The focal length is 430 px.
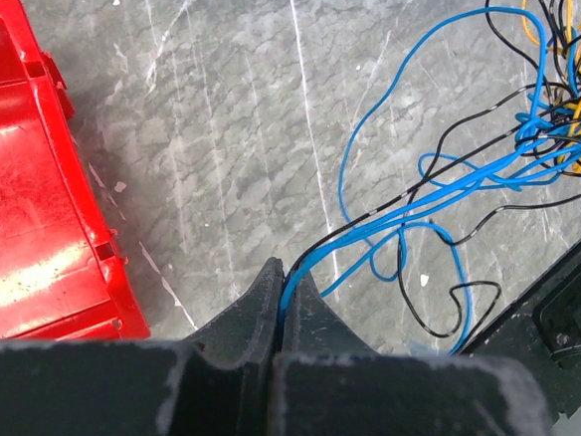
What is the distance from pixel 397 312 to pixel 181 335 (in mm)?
170

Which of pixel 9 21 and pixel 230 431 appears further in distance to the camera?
pixel 9 21

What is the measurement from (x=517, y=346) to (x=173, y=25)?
15.47 inches

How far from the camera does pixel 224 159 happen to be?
305 mm

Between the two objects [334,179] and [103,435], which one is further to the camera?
[334,179]

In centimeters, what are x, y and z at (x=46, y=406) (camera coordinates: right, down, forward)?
(-1.8, 1.4, 3.2)

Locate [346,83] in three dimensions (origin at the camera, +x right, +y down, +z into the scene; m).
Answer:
(0.045, -0.107, 0.340)

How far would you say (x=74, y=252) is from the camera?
269 millimetres

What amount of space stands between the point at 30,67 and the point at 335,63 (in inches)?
8.44

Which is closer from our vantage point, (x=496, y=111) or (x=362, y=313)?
(x=362, y=313)

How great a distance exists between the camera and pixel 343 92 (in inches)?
13.32

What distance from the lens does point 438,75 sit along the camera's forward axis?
37.0 cm

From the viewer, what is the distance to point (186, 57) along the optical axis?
0.983ft

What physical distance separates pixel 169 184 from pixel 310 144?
4.26 inches

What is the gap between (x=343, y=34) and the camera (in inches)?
13.42

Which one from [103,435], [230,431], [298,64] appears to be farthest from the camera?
[298,64]

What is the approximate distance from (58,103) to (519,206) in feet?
1.241

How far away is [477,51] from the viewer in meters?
0.386

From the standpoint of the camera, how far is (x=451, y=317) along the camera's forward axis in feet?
1.192

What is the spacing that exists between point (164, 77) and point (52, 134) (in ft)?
0.369

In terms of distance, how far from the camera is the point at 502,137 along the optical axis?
38.6 cm

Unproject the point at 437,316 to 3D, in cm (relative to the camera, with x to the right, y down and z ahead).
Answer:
(12.5, 8.3, 35.9)

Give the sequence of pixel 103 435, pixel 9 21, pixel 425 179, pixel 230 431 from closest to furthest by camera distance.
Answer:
pixel 103 435, pixel 230 431, pixel 9 21, pixel 425 179
